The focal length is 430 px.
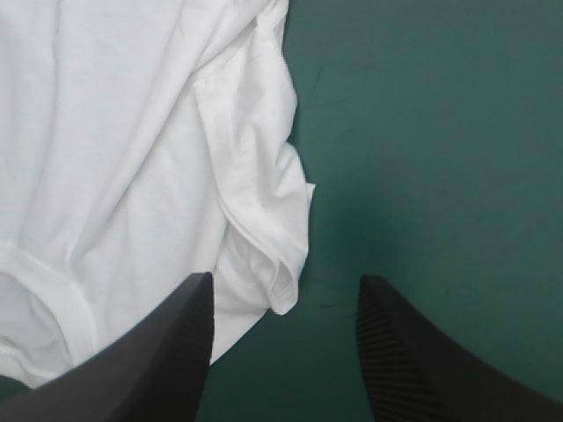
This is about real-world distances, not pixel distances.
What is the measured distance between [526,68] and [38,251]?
0.361 metres

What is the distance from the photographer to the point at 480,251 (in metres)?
0.286

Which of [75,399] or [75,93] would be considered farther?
[75,93]

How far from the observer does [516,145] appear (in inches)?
11.15

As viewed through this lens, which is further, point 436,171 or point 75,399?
point 436,171

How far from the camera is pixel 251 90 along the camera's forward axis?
29.6cm

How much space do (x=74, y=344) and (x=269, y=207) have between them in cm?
17.8

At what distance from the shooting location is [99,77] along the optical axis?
328 millimetres

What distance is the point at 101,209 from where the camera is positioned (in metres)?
0.316

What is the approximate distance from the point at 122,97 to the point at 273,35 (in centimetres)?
12.0

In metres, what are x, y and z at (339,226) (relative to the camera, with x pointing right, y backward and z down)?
(0.041, -0.302, 0.025)

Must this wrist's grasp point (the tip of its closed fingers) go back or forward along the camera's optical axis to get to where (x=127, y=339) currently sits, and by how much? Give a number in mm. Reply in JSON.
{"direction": "back", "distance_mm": 39}

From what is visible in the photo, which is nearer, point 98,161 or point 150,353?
point 150,353

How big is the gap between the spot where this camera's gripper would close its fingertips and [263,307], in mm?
175

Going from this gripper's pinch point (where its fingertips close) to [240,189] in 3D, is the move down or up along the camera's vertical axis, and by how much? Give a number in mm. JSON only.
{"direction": "up", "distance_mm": 33}

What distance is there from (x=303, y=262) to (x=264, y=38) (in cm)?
15.4

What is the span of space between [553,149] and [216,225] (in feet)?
0.738

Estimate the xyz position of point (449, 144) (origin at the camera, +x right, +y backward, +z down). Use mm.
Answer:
(112, -290, -31)

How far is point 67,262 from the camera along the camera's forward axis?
321 mm

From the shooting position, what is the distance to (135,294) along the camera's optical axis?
31.4 centimetres

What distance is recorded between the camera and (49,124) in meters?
0.330

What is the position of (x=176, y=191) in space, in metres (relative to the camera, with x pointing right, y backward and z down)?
(-0.074, -0.307, 0.000)

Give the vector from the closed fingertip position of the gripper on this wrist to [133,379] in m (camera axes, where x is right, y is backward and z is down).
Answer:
(-0.025, 0.052, -0.002)

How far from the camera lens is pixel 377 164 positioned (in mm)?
298

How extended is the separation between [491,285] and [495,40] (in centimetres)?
16.0
